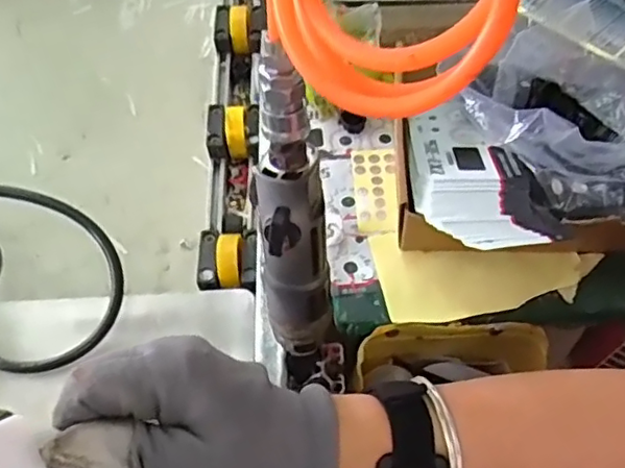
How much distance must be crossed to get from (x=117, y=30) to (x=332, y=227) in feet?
1.425

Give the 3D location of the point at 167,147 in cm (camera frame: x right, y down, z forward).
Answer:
(-14.3, -8.3, 66.9)

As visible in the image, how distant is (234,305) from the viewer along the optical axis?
0.476 meters

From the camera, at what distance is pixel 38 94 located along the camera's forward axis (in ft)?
2.379

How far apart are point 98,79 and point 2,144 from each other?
0.399ft

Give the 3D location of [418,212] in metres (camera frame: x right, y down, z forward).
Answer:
(0.076, -0.014, 0.437)

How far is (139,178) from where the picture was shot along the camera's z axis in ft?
2.147

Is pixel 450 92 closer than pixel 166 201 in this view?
Yes

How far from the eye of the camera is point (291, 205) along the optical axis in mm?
342

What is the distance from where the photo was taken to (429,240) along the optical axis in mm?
480

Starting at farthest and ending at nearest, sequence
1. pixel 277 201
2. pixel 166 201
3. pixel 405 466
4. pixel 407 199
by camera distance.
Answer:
pixel 166 201
pixel 407 199
pixel 277 201
pixel 405 466

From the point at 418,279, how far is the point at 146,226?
0.931 ft

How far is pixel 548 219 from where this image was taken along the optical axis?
435mm

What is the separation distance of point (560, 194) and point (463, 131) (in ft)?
0.314

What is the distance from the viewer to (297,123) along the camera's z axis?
0.325m

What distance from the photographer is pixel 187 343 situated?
0.267m

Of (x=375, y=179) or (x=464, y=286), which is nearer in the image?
(x=464, y=286)

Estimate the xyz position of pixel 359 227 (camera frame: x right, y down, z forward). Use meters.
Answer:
(0.039, -0.003, 0.501)

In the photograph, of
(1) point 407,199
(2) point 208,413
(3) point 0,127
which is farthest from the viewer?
(3) point 0,127

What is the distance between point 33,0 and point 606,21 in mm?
649

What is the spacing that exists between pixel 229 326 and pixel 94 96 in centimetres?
36.8

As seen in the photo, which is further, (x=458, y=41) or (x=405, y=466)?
(x=405, y=466)

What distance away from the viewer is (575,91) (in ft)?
1.724
